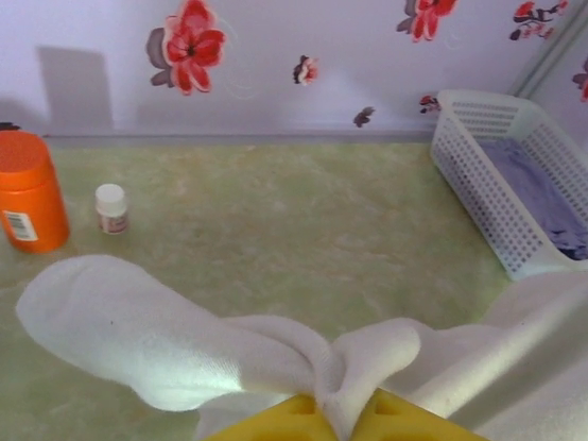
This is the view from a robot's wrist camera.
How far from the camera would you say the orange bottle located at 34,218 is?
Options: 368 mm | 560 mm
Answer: 368 mm
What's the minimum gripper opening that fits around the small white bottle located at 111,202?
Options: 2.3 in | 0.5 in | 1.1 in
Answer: 1.1 in
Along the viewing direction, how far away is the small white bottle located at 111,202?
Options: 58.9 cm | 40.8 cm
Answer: 40.8 cm
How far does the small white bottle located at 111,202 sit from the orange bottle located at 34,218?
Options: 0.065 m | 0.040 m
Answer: 0.065 m
